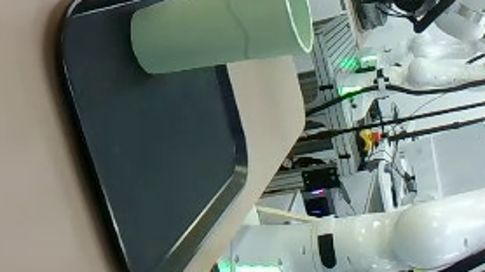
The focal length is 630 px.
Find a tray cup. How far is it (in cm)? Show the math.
Pixel: (222, 16)
Opposite edges: (131, 30), (309, 5)
Size in the image = √((309 - 131)² + (30 - 5)²) = 180 px
True size ≈ 17.0 cm
Distance = focal length · true size / size in the image = 630 · 17.0 / 180 = 59.5 cm
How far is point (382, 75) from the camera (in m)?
2.507
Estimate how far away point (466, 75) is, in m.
2.355
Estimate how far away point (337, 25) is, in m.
2.764
